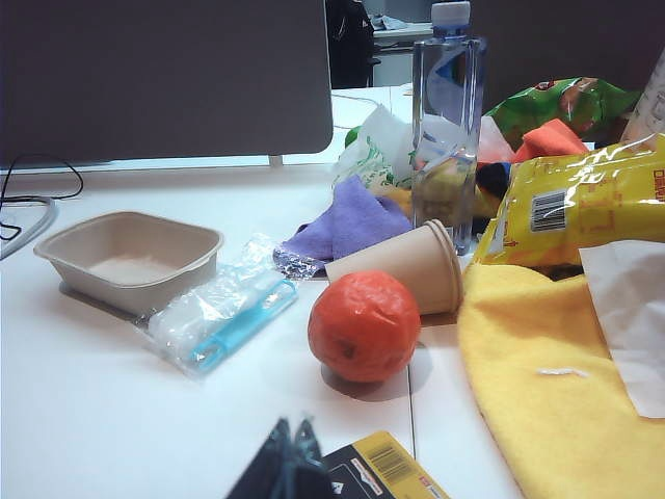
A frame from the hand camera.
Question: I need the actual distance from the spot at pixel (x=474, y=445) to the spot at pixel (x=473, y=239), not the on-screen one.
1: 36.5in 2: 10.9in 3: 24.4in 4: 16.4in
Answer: 2

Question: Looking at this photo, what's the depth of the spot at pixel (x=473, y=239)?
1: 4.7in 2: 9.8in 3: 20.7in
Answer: 3

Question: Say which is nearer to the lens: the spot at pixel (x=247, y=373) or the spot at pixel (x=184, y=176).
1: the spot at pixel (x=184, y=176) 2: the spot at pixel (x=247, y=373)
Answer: 2

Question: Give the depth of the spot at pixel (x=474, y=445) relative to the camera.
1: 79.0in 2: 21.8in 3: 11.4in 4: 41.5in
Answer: 3

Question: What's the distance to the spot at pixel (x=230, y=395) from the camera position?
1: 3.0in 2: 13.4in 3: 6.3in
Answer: 2

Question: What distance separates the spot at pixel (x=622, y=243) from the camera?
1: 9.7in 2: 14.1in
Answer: 2

